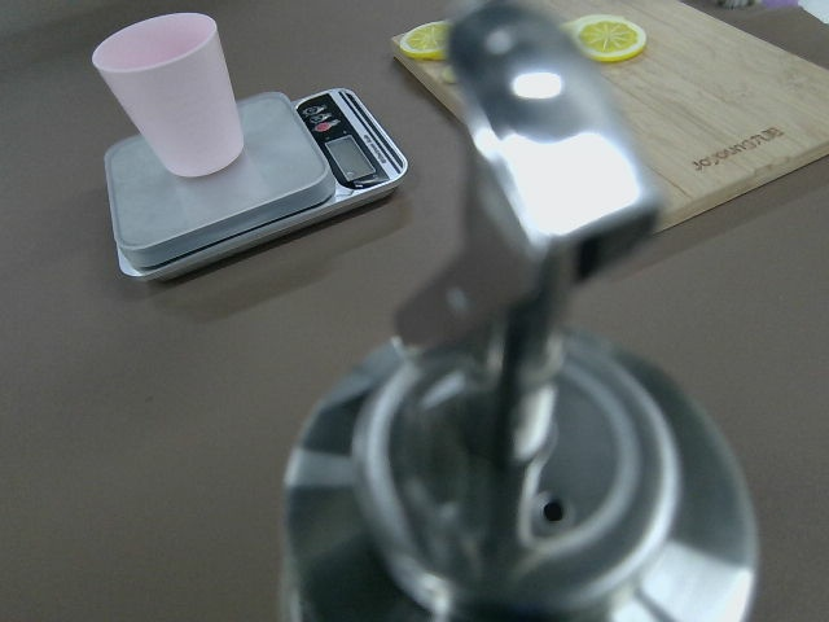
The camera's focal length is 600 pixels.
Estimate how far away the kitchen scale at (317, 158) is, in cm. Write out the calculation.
Actual size ≈ 19.9 cm
Edge pixels: (113, 219), (384, 129)
Size in pixels = √((384 − 113)² + (219 − 129)²) = 286 px
Distance = focal length × actual size / size in pixels = 600 × 19.9 / 286 = 41.7 cm
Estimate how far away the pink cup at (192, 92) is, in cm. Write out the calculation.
Actual size ≈ 6.5 cm
Edge pixels: (124, 110), (230, 83)
Size in pixels = √((230 − 124)² + (110 − 83)²) = 109 px
Distance = focal length × actual size / size in pixels = 600 × 6.5 / 109 = 35.8 cm
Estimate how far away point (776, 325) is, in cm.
31.6
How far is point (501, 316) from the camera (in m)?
0.108
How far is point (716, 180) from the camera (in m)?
0.371
